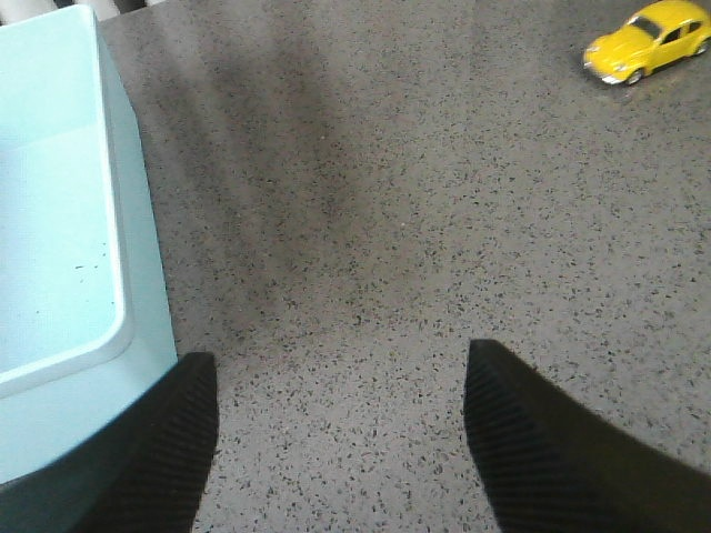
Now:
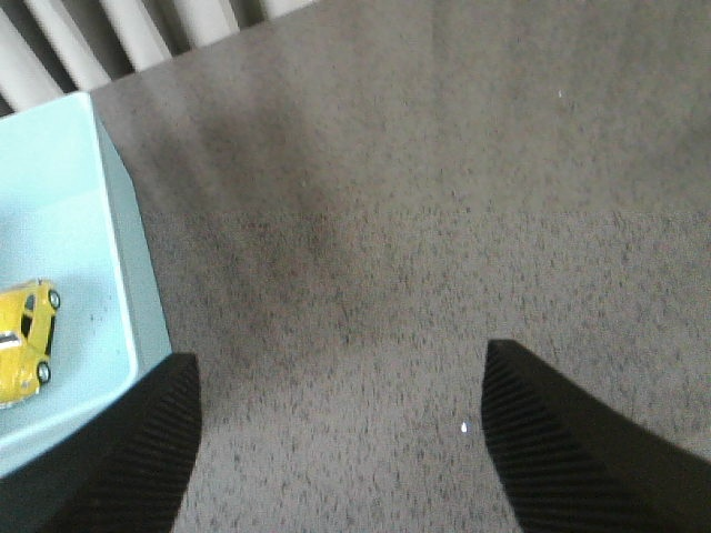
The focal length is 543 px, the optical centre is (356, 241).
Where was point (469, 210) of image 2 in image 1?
[513, 179]
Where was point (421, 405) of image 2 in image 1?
[443, 407]
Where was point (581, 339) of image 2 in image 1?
[644, 341]
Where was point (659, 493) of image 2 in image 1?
on the gripper
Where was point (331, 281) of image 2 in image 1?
[345, 250]
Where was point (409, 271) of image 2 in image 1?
[438, 244]
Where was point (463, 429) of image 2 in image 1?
hidden
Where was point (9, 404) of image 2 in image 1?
out of view
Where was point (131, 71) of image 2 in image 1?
[143, 6]
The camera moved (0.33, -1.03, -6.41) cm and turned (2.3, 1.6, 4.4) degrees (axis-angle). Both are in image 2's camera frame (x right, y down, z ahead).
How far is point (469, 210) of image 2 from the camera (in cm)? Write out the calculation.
In image 1: (513, 179)
Lens distortion: small
With the camera's turn undone = (513, 179) rotated by (-2.3, -1.6, -4.4) degrees = (492, 190)
Shift in x = 492 − 469 = 23 px
Pixels from centre = 492 − 356 = 136 px
Depth = (focal length × move right − pixels from centre × move ahead) ÷ shift = (543 × 0.33 − 136 × (-6.41)) ÷ 23 = (179.19 − (-871.76)) ÷ 23 = 1050.95 ÷ 23 = 45.7 cm
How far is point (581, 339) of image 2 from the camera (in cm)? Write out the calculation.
In image 1: (644, 341)
Lens distortion: small
With the camera's turn undone = (644, 341) rotated by (-2.3, -1.6, -4.4) degrees = (634, 340)
Shift in x = 634 − 581 = 53 px
Pixels from centre = 634 − 356 = 278 px
Depth = (focal length × move right − pixels from centre × move ahead) ÷ shift = (543 × 0.33 − 278 × (-6.41)) ÷ 53 = (179.19 − (-1781.98)) ÷ 53 = 1961.17 ÷ 53 = 37.0 cm
